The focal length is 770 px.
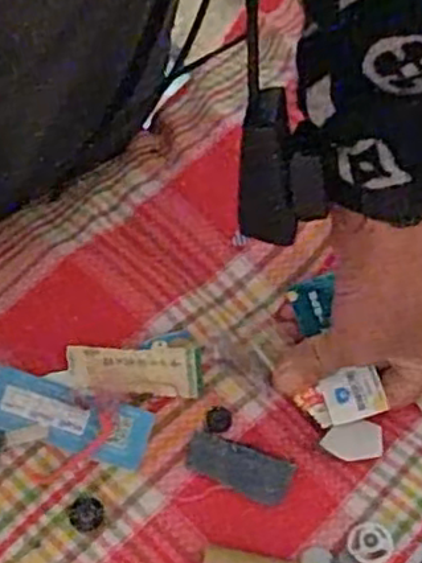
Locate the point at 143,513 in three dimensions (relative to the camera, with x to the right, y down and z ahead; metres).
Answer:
(-0.036, 0.123, 0.395)

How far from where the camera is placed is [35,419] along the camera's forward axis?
41.2 cm

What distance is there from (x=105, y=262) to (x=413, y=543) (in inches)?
9.38

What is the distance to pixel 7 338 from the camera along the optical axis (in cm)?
44.2

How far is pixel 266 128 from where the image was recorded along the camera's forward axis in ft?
1.205

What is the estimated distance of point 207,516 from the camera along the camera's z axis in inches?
15.72

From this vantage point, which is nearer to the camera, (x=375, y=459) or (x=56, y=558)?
(x=56, y=558)

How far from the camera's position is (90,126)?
511mm

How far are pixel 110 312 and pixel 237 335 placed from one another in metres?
0.078

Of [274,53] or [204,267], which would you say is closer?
[204,267]

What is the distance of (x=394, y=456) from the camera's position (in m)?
0.435

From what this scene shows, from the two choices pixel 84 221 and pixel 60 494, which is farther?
pixel 84 221

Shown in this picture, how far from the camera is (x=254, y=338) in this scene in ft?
1.524

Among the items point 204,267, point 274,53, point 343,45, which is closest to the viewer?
point 343,45

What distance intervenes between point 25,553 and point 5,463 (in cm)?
5.1

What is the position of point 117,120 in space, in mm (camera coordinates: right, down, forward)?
(-61, -102, 515)

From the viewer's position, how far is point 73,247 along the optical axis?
18.76 inches

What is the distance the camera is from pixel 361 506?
419 mm

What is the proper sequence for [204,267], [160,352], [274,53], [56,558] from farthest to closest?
[274,53]
[204,267]
[160,352]
[56,558]

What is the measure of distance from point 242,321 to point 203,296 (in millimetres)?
29

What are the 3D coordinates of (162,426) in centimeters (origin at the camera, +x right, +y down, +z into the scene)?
(-2.7, 8.0, 41.7)

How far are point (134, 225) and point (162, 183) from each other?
0.036m

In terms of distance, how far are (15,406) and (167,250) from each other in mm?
134
